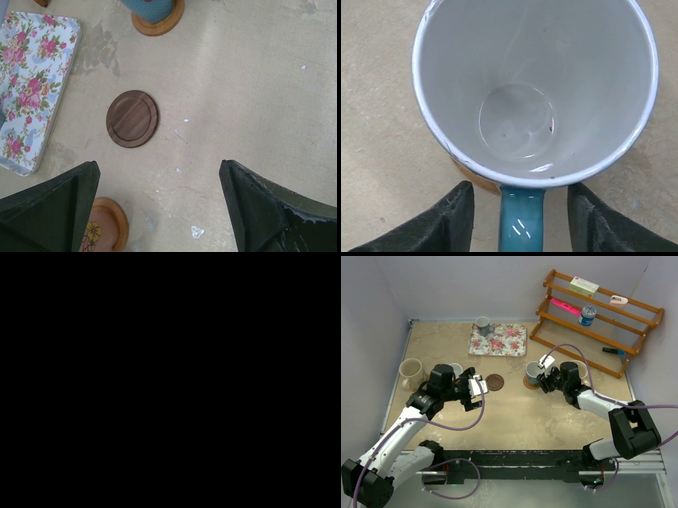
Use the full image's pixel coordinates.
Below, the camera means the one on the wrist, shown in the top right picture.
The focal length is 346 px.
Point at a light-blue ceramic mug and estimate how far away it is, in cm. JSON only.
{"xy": [534, 75], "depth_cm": 18.6}
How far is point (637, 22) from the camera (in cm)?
11.7
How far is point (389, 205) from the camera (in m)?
0.21
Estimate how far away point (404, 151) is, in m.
0.21
